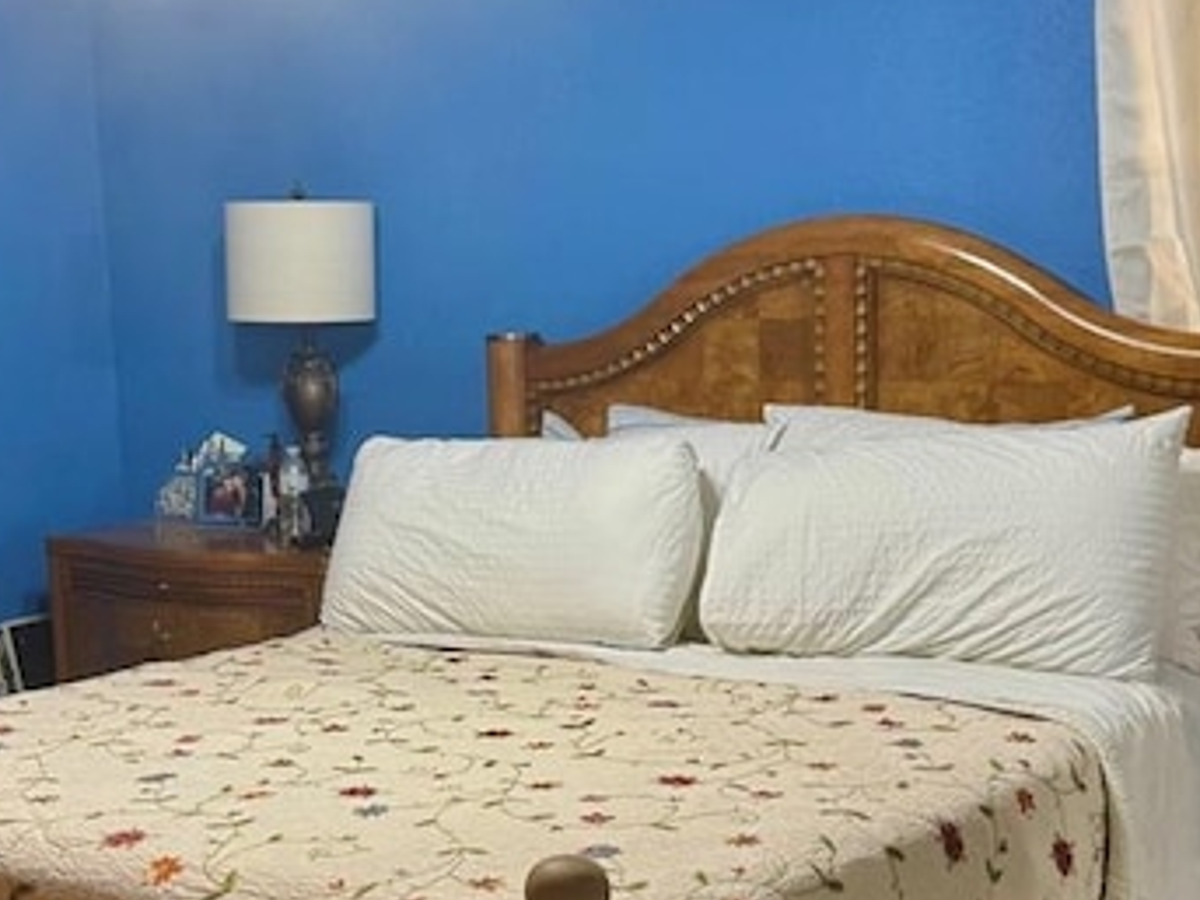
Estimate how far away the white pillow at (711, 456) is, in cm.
363.5
